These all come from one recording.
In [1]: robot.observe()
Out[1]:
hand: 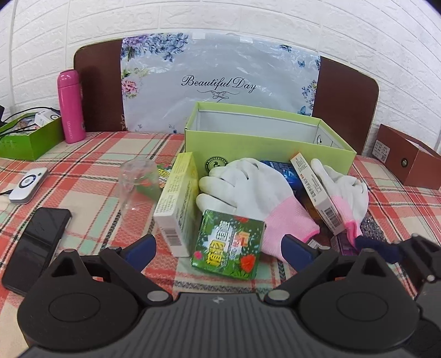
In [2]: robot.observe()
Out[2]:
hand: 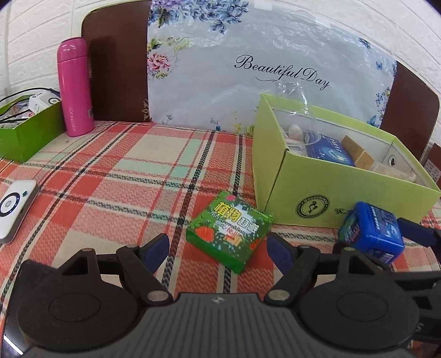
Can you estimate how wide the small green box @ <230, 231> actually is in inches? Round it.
That'd be about 2 inches.

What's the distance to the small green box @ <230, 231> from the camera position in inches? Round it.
7 inches or so.

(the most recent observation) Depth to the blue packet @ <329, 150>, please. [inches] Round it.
Approximately 9 inches.

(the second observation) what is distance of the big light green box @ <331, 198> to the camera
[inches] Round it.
Roughly 7 inches from the viewpoint.

